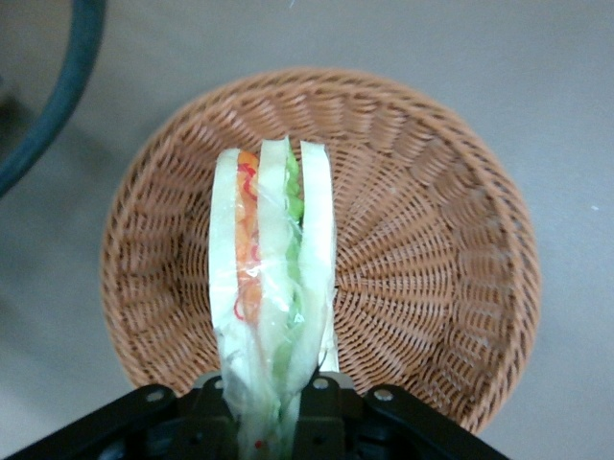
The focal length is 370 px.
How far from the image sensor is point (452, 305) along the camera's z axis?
27.8 centimetres

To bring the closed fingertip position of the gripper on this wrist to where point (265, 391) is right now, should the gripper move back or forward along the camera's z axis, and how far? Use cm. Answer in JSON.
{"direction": "back", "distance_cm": 5.5}

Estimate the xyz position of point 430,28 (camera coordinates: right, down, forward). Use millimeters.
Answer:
(86, -148, 264)

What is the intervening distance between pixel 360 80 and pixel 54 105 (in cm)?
25.1

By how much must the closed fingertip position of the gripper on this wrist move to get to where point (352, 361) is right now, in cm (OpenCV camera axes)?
(4.6, 4.7, 12.8)

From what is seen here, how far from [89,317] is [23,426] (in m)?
0.136

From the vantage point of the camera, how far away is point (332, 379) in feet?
0.392

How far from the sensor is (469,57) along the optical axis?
10.42 inches

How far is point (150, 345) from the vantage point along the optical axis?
0.279m

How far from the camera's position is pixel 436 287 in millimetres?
274

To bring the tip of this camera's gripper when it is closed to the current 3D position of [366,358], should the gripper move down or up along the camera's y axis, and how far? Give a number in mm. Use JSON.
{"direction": "down", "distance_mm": 44}

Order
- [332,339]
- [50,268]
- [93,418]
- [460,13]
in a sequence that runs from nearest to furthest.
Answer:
[93,418]
[332,339]
[460,13]
[50,268]

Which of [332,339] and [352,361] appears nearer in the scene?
[332,339]

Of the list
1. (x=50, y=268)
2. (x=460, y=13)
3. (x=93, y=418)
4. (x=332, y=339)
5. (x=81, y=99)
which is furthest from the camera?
(x=50, y=268)

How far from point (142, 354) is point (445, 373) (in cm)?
22.4

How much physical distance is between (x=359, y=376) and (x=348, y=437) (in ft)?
0.650

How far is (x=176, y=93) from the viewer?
290mm

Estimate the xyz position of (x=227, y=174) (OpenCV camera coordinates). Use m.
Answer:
(-0.030, -0.022, 0.139)

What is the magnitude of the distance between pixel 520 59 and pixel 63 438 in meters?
0.321

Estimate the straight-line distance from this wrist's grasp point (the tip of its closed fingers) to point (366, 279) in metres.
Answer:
0.127

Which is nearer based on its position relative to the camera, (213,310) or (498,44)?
(213,310)

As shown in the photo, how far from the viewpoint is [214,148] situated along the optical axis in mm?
263

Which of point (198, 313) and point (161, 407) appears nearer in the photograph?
point (161, 407)

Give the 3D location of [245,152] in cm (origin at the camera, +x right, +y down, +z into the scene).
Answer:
(-2.5, -3.2, 14.7)

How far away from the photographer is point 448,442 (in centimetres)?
9.0

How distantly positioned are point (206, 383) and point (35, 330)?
31.2cm

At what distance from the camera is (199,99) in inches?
9.26
